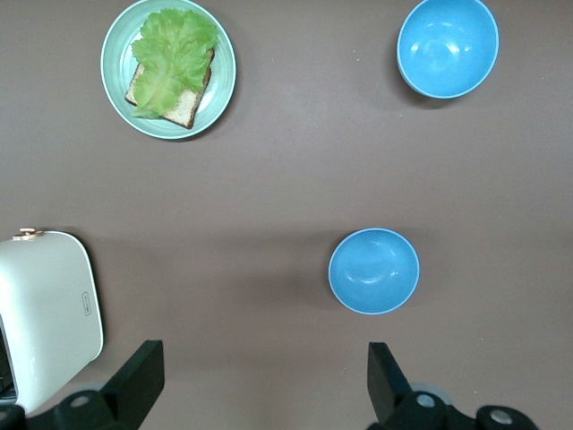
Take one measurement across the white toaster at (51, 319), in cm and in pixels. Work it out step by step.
Actual size ≈ 24.0 cm
Edge pixels: (51, 231), (51, 396)
Size in the image = 396 − 231 = 165 px
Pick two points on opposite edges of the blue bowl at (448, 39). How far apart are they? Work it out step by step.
Actual size ≈ 13.1 cm
Edge pixels: (397, 49), (498, 49)
Size in the image = 498 − 397 = 101 px
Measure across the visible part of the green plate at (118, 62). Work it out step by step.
Actual size ≈ 20.0 cm
Edge pixels: (101, 69), (235, 69)
Size in the image = 235 − 101 = 134 px
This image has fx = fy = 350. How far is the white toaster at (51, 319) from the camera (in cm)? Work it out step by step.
Distance = focal length × actual size ÷ size in the image = 350 × 24.0 ÷ 165 = 50.9 cm
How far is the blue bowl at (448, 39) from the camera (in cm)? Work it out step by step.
Distance = focal length × actual size ÷ size in the image = 350 × 13.1 ÷ 101 = 45.4 cm
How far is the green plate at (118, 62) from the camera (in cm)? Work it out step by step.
Distance = focal length × actual size ÷ size in the image = 350 × 20.0 ÷ 134 = 52.2 cm
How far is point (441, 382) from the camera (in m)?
0.592
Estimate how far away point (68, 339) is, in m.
0.499
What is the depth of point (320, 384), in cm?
60.0
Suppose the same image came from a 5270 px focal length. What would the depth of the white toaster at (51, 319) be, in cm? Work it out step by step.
Distance = focal length × actual size ÷ size in the image = 5270 × 24.0 ÷ 165 = 766.5 cm
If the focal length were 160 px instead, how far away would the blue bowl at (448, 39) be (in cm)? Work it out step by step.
Distance = focal length × actual size ÷ size in the image = 160 × 13.1 ÷ 101 = 20.8 cm
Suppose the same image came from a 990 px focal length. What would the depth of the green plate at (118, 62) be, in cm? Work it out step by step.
Distance = focal length × actual size ÷ size in the image = 990 × 20.0 ÷ 134 = 147.8 cm
